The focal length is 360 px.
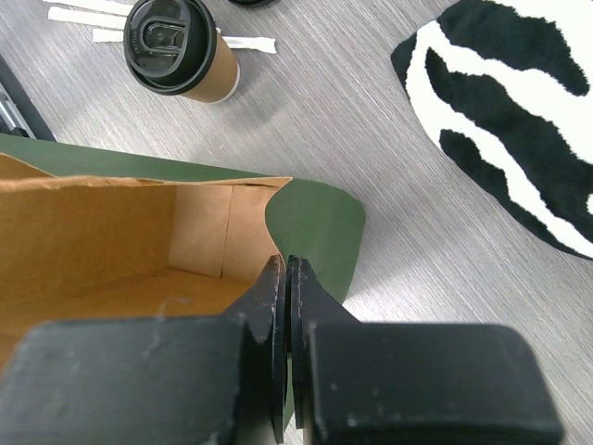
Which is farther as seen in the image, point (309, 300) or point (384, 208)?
point (384, 208)

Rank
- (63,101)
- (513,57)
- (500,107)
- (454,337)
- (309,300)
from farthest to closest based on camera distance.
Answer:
(63,101), (500,107), (513,57), (309,300), (454,337)

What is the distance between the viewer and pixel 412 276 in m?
0.365

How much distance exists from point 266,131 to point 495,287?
0.920ft

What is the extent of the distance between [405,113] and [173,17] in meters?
0.227

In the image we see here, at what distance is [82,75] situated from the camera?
446mm

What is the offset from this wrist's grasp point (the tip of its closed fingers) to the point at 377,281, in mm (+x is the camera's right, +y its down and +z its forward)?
(85, 43, 224)

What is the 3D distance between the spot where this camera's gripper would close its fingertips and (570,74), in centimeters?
22.7

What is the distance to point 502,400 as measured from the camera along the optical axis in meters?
0.030

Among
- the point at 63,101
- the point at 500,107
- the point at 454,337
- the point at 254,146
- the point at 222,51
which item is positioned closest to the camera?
the point at 454,337

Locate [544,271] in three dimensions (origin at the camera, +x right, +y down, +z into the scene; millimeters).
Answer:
(231, 46, 337)

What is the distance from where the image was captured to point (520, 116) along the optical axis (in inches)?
10.87

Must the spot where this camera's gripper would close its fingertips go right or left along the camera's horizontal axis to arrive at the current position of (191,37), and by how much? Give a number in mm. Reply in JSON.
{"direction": "left", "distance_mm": 84}

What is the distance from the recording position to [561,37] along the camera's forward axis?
0.760 feet

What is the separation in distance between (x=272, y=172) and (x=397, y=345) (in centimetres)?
36.9

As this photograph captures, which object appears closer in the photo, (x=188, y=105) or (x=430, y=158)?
(x=430, y=158)

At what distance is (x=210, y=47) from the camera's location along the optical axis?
30.7cm

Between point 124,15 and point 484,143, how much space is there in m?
0.423

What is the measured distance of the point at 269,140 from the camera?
393 millimetres

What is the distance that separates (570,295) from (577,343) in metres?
0.045

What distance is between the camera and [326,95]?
376 mm

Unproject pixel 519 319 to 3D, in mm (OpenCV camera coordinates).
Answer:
(212, 93, 344)

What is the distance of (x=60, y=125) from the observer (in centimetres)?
45.7

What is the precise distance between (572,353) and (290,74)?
387 mm

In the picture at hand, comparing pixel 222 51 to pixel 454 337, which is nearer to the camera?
pixel 454 337

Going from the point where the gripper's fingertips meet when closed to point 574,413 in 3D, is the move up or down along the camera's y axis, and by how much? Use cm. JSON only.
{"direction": "down", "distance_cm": 16.0}

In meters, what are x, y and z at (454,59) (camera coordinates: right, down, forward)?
(0.137, -0.142, 0.314)
